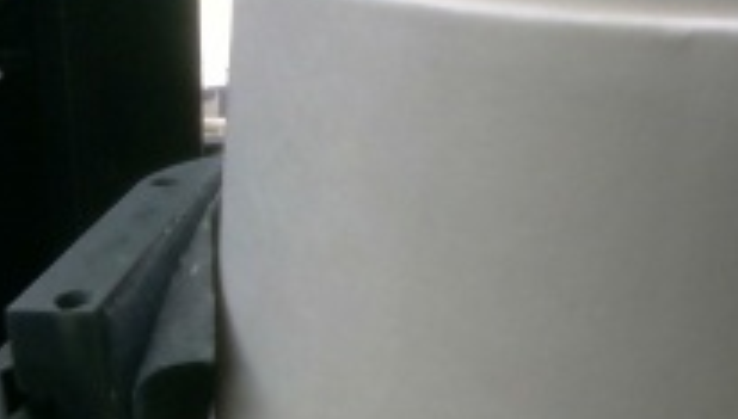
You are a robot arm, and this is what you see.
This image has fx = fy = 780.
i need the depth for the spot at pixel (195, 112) Approximately 1.48 meters.
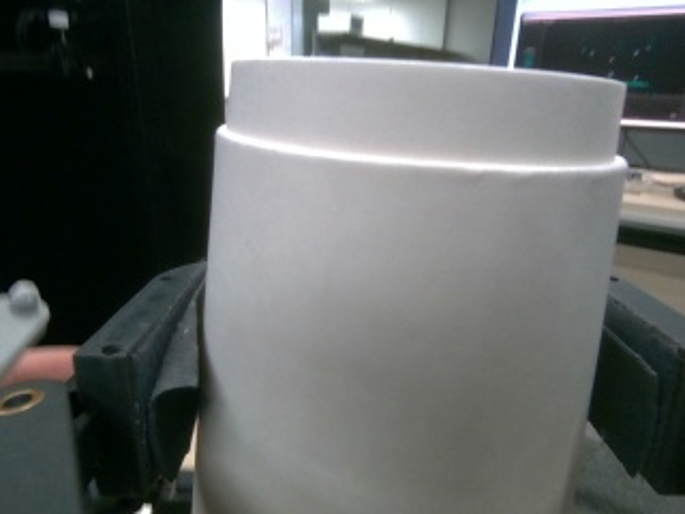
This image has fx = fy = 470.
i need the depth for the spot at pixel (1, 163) Approximately 1.16 meters.
